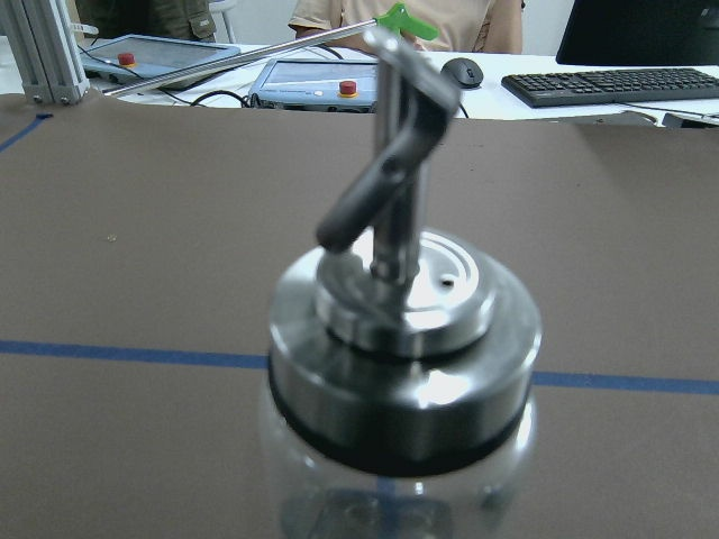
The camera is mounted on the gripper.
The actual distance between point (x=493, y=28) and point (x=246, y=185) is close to 108.8 cm.
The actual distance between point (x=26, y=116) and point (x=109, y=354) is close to 42.3 cm.
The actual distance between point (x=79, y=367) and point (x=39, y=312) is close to 6.4 cm.
